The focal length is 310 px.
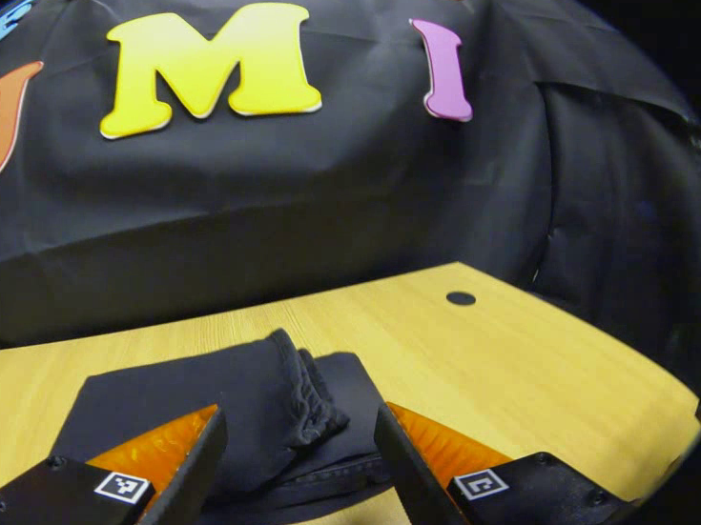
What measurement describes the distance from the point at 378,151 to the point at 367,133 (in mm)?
42

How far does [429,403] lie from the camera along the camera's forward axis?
0.273 meters

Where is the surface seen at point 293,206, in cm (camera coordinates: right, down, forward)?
(-9.1, -10.5, 48.3)

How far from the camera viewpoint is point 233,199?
0.442m

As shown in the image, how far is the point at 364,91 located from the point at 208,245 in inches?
16.20

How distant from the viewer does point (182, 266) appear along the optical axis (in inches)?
17.24

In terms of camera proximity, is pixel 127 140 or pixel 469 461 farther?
pixel 127 140

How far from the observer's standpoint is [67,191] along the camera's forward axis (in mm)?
309

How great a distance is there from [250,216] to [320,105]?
0.249 metres

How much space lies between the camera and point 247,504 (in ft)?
0.459

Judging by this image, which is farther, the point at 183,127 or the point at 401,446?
the point at 183,127

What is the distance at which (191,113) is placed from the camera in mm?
378

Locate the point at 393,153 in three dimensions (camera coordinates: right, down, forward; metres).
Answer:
(0.084, -0.228, 0.531)

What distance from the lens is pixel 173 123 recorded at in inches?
14.51

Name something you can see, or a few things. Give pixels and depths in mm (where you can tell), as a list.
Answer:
- pale wooden worktop (554,371): 303 mm
- dark denim jeans (230,409)

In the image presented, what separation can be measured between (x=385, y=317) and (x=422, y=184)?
1.020 feet

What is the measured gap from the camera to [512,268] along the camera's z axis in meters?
0.783

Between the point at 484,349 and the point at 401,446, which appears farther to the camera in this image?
the point at 484,349
